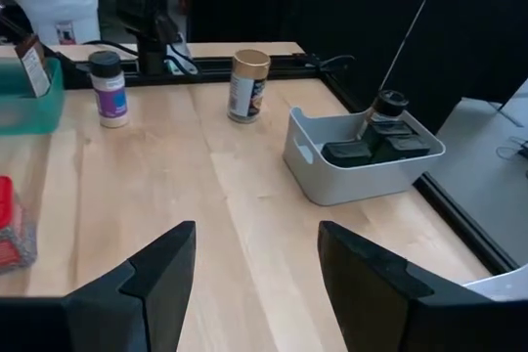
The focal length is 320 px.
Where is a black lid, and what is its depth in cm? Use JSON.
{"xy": [104, 60], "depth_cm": 44.6}
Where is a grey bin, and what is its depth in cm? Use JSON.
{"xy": [334, 185], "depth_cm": 41.6}
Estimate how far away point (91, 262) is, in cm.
35.3
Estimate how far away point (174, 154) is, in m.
0.490
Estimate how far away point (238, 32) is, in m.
1.443
